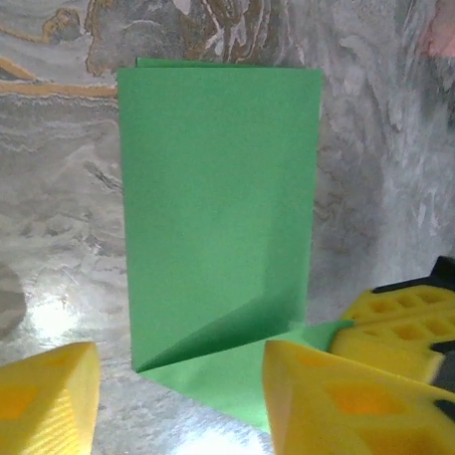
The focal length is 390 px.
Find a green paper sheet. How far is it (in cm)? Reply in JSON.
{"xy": [219, 138], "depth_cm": 13.1}
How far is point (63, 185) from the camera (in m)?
0.096
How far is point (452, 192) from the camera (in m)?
0.452
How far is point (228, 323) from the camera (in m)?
0.159
